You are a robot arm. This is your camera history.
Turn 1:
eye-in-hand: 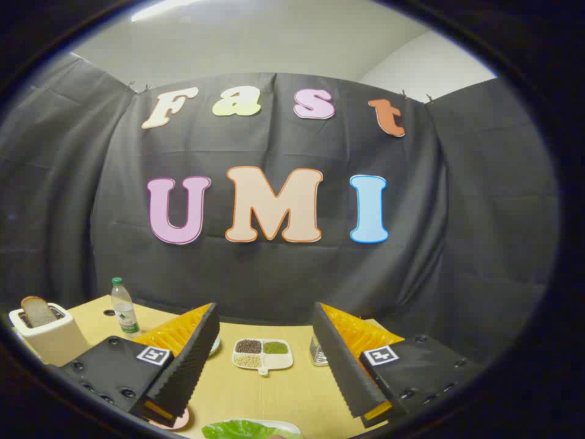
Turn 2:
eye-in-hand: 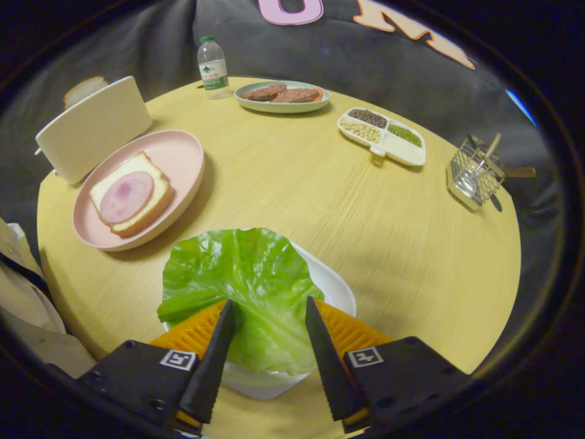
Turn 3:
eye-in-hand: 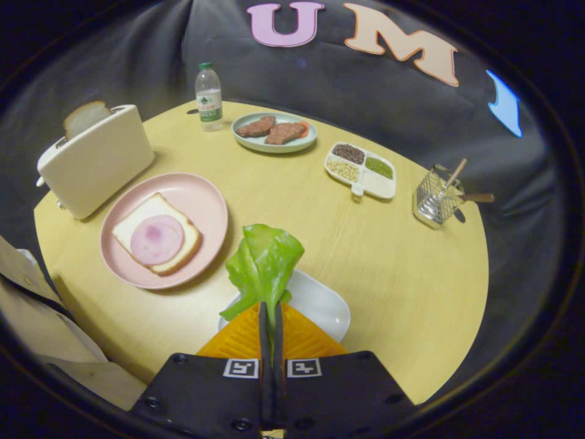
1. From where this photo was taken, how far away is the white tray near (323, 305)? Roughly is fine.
208 mm
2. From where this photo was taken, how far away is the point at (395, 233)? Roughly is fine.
324 mm
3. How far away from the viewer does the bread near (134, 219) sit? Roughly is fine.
232 mm
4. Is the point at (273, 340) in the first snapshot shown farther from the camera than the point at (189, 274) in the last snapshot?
Yes
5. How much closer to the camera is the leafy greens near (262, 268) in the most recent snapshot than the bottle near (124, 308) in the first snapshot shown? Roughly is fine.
191 mm
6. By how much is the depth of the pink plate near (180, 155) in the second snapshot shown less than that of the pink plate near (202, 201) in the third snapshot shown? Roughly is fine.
52 mm
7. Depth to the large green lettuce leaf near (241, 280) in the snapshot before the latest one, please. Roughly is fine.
141 mm
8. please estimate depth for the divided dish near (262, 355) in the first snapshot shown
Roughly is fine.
416 mm
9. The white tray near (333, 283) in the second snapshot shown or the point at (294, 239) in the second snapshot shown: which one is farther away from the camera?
The point at (294, 239) in the second snapshot shown
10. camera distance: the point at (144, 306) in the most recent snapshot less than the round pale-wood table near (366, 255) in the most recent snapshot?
Yes
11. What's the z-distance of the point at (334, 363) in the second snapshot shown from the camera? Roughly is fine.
65 mm
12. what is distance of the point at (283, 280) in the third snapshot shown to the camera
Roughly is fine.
139 mm
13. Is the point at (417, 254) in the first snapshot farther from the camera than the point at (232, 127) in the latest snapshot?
Yes
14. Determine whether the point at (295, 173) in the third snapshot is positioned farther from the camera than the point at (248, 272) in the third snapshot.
Yes
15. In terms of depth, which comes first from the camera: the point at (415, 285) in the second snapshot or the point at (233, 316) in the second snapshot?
The point at (233, 316) in the second snapshot
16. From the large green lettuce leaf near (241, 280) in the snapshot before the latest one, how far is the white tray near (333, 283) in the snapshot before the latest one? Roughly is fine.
75 mm
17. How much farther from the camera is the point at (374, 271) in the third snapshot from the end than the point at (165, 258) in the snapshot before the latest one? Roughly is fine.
582 mm
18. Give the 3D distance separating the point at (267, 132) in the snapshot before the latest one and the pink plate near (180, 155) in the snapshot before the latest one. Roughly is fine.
144 mm
